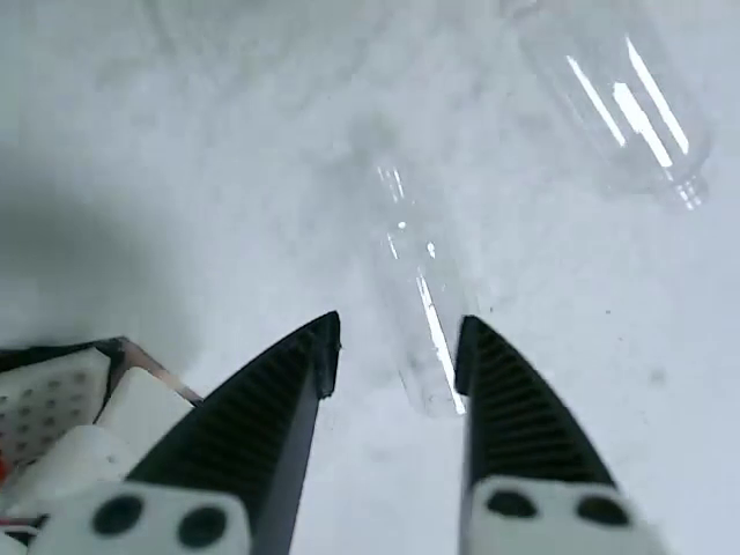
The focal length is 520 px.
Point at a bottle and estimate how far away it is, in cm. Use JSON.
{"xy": [594, 52], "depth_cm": 23.2}
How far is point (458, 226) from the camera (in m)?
0.239
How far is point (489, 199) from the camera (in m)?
0.240
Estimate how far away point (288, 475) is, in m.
0.096
